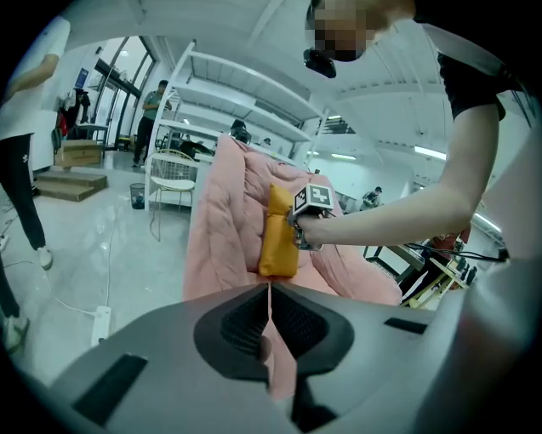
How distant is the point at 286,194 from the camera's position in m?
0.478

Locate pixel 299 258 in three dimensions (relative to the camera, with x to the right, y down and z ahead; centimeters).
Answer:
(13.4, 19.1, 57.2)

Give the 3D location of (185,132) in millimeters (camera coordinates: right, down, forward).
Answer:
(-1069, -1060, 1256)

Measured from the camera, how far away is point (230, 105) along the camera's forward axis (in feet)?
3.956

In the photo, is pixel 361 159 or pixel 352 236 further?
pixel 361 159

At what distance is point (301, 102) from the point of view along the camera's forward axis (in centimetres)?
137.4

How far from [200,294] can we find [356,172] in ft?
18.649

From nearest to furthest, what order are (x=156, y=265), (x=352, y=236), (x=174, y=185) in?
(x=352, y=236) < (x=156, y=265) < (x=174, y=185)

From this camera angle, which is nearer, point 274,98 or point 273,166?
point 273,166

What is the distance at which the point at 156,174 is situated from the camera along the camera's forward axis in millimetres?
1322

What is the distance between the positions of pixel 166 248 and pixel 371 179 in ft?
18.478

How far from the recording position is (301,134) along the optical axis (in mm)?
1573

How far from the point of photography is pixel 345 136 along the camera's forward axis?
3603 mm

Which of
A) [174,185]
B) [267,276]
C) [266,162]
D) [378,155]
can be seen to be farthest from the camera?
[378,155]

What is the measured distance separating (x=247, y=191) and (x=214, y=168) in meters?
0.177

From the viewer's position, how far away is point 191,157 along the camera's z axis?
1.261 metres

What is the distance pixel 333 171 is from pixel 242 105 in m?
5.050

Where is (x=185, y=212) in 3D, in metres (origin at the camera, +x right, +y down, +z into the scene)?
(-1.082, -0.060, 1.445)

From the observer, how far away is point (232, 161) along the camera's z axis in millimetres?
423

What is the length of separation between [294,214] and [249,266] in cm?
27.4

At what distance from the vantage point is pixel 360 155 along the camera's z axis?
4.101m

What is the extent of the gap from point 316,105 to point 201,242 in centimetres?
294.2

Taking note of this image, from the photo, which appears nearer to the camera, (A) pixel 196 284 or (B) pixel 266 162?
(A) pixel 196 284
